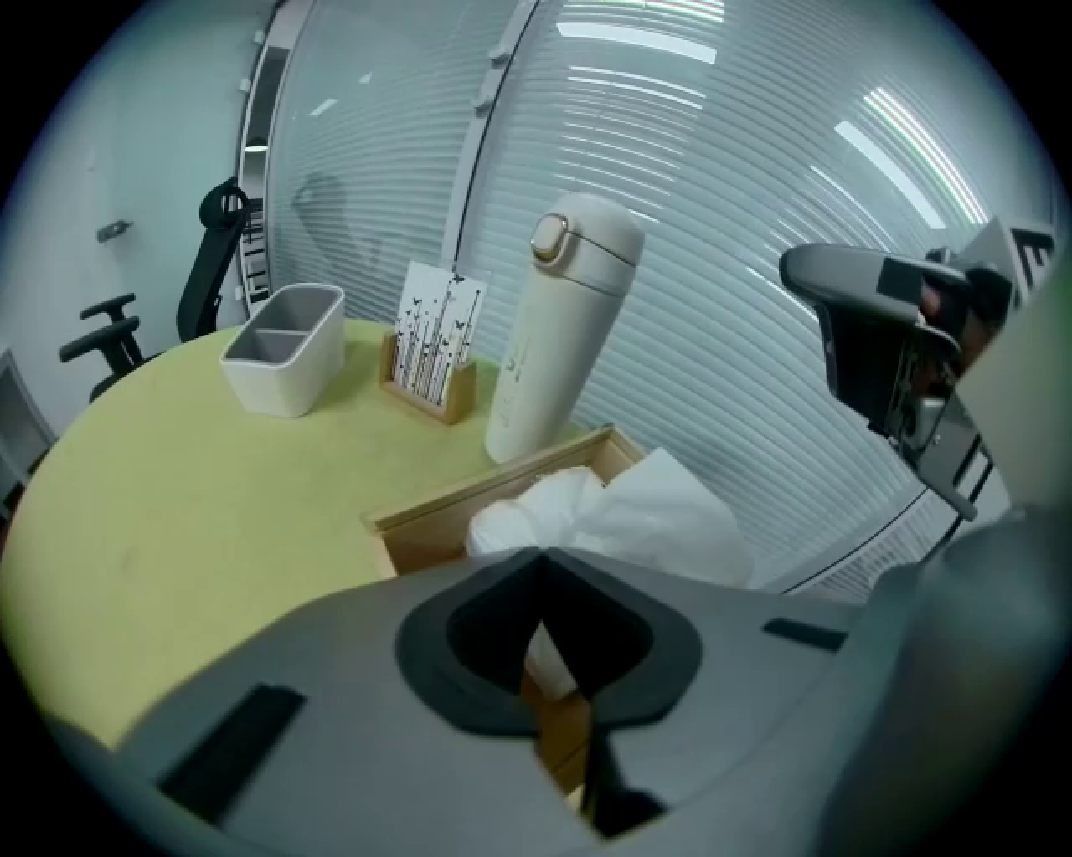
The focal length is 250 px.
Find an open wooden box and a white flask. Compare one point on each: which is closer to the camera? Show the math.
Open wooden box: at (441, 519), depth ≈ 10.9 cm
White flask: at (560, 327), depth ≈ 13.4 cm
Compare the depths: 10.9 < 13.4
Closer: open wooden box
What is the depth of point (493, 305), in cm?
41.9
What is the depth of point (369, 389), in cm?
23.9
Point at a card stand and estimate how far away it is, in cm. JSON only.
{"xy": [458, 395], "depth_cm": 22.8}
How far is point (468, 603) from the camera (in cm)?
6.1
